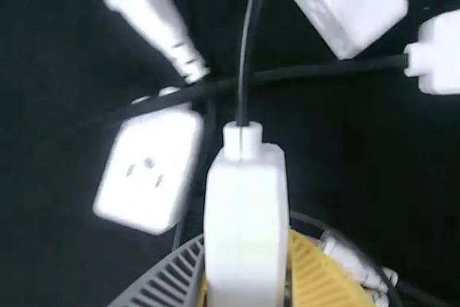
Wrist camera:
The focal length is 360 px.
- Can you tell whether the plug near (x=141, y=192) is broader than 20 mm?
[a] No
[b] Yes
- b
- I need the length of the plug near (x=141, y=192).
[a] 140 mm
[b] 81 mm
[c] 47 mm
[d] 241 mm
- c
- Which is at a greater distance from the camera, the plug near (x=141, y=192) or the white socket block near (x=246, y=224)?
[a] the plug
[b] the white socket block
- a
